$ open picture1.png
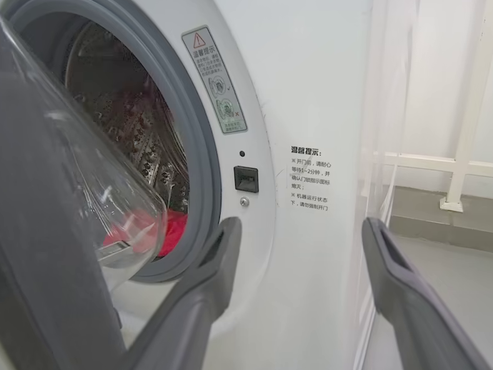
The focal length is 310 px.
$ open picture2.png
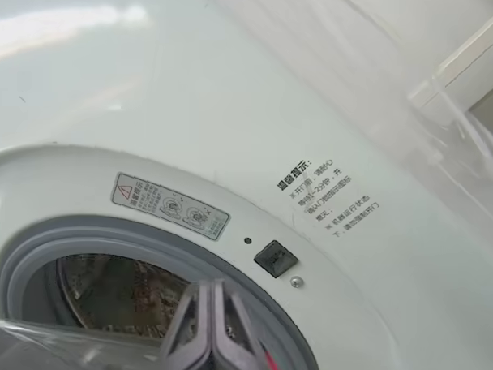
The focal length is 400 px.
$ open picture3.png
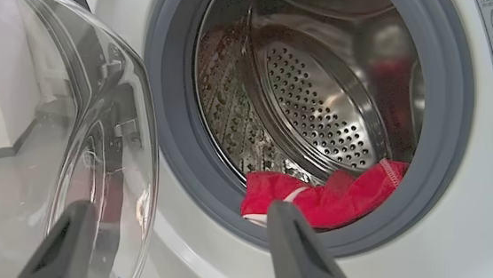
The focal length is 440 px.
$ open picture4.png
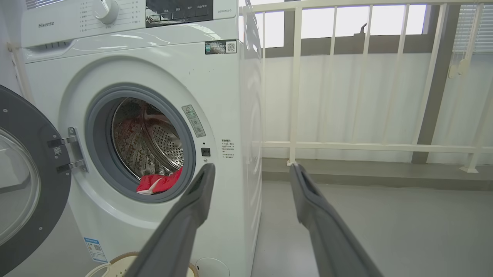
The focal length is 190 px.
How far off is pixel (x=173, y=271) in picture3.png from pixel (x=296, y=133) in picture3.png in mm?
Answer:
Somewhere around 365 millimeters.
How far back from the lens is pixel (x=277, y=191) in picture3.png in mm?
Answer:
It's about 535 millimeters away.
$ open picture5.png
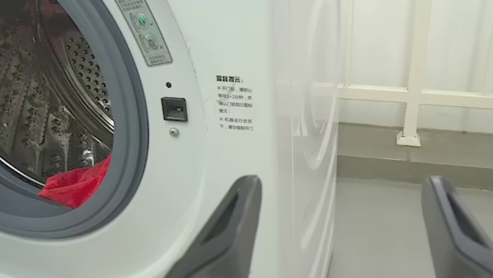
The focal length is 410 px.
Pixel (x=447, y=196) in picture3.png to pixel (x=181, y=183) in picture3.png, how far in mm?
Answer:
I get 288 millimeters.
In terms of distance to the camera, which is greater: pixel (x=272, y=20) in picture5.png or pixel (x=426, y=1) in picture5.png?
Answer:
It would be pixel (x=426, y=1) in picture5.png.
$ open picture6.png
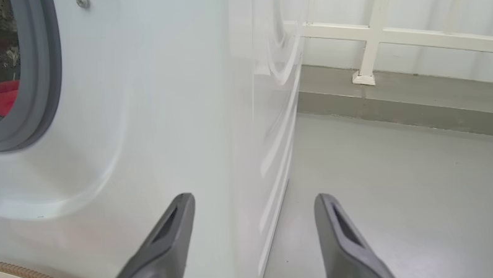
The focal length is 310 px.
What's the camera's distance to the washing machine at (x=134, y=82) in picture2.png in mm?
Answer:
Maybe 204 millimeters.
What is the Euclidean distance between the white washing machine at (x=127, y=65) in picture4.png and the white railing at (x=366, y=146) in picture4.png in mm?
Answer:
Around 1328 millimeters, point to point.
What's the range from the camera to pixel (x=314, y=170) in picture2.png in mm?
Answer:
Around 207 millimeters.
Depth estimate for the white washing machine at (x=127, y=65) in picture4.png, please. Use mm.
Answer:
Somewhere near 438 millimeters.
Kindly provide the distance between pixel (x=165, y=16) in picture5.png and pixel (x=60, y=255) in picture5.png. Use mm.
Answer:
approx 315 millimeters
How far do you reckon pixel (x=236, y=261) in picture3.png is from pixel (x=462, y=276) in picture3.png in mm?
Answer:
Best guess: 238 millimeters.
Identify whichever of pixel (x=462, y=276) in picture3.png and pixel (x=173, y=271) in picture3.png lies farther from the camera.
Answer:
Pixel (x=173, y=271) in picture3.png is the more distant one.
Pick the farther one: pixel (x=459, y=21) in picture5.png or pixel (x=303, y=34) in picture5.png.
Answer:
It's pixel (x=459, y=21) in picture5.png.
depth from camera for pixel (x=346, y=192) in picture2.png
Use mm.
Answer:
Pixel (x=346, y=192) in picture2.png sits about 208 millimeters away.
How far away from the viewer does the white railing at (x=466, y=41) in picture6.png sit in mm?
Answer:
Roughly 851 millimeters.
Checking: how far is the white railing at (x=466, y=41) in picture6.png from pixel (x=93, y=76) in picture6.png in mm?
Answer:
approx 999 millimeters
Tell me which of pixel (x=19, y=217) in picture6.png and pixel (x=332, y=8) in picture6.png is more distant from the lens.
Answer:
Pixel (x=332, y=8) in picture6.png lies farther out.
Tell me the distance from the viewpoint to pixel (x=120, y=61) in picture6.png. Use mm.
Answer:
About 196 millimeters from the camera.
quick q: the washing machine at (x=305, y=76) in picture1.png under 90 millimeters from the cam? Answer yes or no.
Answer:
No
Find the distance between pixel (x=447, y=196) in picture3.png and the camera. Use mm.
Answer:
Maybe 374 millimeters.
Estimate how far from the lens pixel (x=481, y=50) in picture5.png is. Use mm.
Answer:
1048 millimeters, roughly.
